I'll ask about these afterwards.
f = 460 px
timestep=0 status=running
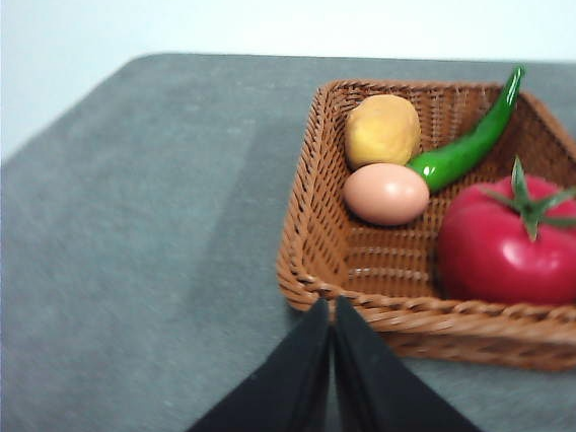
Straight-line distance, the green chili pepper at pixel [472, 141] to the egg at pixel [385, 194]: twelve centimetres.
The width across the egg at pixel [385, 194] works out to six centimetres.
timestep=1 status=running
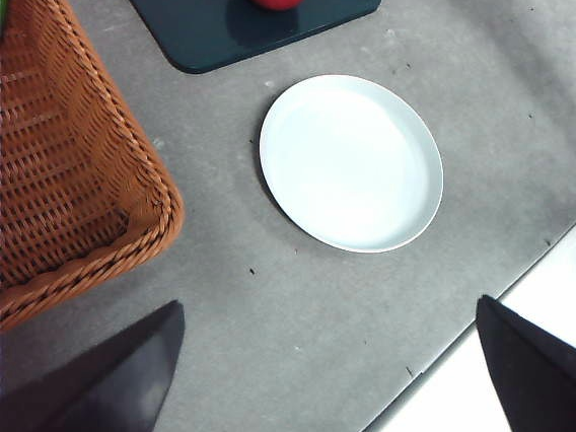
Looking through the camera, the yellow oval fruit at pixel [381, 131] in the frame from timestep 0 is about thirty-five centimetres away.
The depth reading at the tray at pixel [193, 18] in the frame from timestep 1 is forty-six centimetres.
